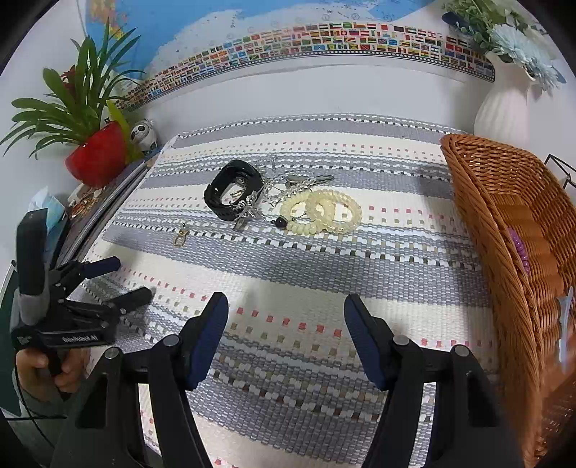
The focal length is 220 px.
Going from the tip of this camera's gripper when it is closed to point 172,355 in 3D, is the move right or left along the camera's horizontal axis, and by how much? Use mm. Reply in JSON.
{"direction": "left", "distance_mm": 42}

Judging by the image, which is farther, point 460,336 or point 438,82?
point 438,82

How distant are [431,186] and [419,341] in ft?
0.579

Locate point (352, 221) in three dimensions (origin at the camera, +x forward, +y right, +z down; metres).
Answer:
(0.203, 0.062, -0.017)

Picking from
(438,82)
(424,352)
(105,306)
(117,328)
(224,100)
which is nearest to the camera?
(424,352)

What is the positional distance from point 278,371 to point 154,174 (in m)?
0.416

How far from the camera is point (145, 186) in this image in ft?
1.153

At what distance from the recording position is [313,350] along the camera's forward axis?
0.139m

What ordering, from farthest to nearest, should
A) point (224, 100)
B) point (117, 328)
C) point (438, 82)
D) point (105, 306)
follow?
1. point (224, 100)
2. point (438, 82)
3. point (117, 328)
4. point (105, 306)

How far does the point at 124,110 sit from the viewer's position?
0.414m

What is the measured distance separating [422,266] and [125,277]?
1.045ft

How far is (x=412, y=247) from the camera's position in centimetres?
17.1

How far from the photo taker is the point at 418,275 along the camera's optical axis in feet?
0.508

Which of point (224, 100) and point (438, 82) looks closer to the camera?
point (438, 82)

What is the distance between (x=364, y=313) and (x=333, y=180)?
18.6 cm

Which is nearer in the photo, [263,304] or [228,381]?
[228,381]

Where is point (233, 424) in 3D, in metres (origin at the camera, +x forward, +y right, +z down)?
(0.111, -0.038, 0.129)

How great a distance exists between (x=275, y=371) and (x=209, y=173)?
0.289m

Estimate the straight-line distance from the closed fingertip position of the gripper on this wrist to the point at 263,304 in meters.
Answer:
0.047

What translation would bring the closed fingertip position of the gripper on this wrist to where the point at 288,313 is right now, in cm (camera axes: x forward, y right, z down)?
(3.1, 0.0, 1.9)

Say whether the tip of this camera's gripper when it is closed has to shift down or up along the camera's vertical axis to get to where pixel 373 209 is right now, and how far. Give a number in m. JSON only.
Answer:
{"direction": "up", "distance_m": 0.067}

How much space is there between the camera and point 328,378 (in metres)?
0.125

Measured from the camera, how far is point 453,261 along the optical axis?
0.500 ft

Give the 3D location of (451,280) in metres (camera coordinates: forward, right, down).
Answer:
(0.143, 0.135, 0.034)

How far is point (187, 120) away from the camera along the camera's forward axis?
1.386 feet

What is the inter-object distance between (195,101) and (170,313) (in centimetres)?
42.6

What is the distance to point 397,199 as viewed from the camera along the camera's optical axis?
0.209 m
